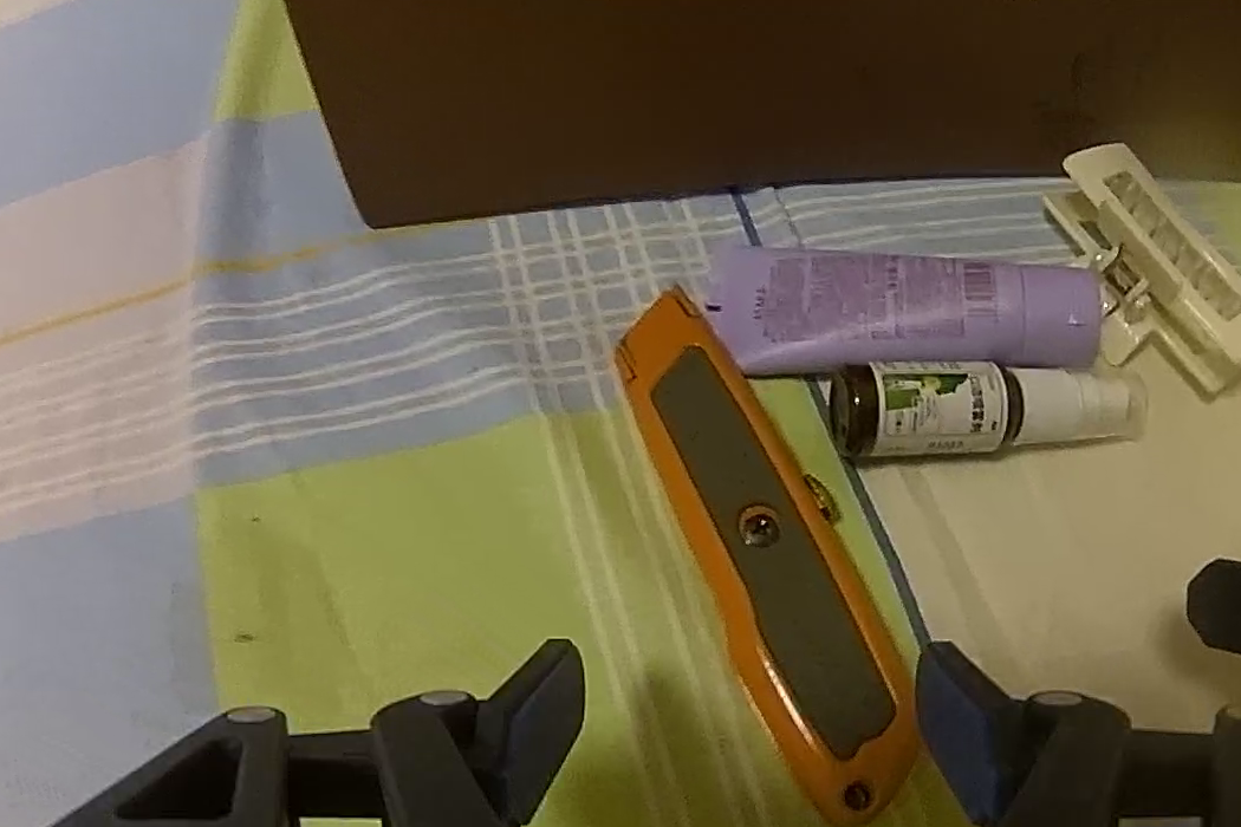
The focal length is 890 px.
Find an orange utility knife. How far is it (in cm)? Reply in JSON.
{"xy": [764, 558], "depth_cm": 20.2}
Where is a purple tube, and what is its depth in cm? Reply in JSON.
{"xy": [905, 304], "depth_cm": 23.3}
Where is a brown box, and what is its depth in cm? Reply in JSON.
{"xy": [835, 50], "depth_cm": 22.5}
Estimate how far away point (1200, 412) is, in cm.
25.4
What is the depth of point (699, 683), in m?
0.203
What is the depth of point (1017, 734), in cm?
10.0
